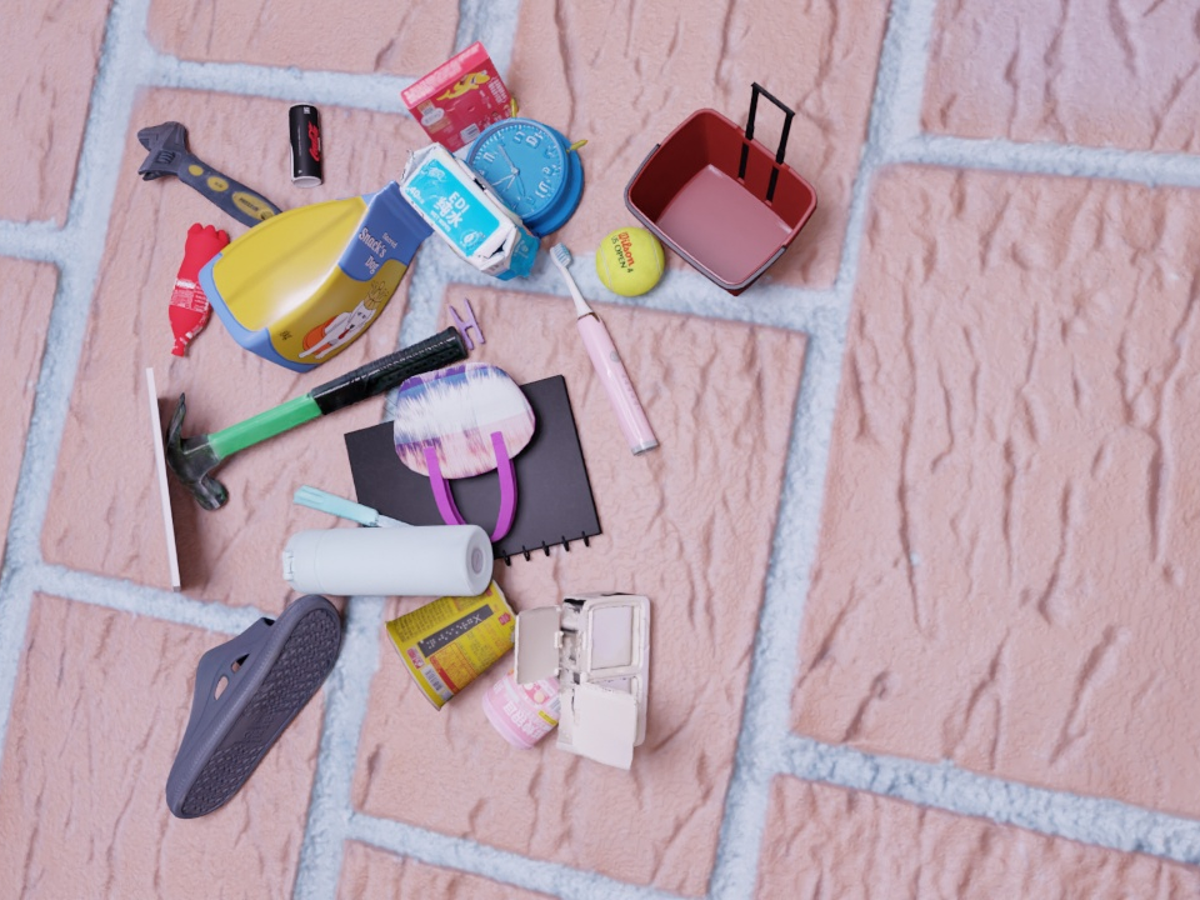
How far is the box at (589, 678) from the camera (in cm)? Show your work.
Opposite edges: (614, 593), (616, 768)
True size ≈ 15.3 cm
Apparent size = √((616 − 614)² + (768 − 593)²) = 175 px
Focal length ≈ 1150 px
Distance from the camera = focal length × true size / apparent size = 1150 × 15.3 / 175 = 100.5 cm
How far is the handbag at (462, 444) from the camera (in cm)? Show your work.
Opposite edges: (494, 365), (494, 542)
True size ≈ 17.0 cm
Apparent size = 542 − 365 = 177 px
Distance from the camera = focal length × true size / apparent size = 1150 × 17.0 / 177 = 110.5 cm
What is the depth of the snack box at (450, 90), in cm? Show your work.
Opposite edges: (420, 125), (499, 74)
True size ≈ 9.1 cm
Apparent size = √((499 − 420)² + (125 − 74)²) = 94 px
Distance from the camera = focal length × true size / apparent size = 1150 × 9.1 / 94 = 111.3 cm
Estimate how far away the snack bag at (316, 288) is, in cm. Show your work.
Opposite edges: (231, 336), (409, 202)
True size ≈ 21.6 cm
Apparent size = √((409 − 231)² + (336 − 202)²) = 223 px
Distance from the camera = focal length × true size / apparent size = 1150 × 21.6 / 223 = 111.4 cm
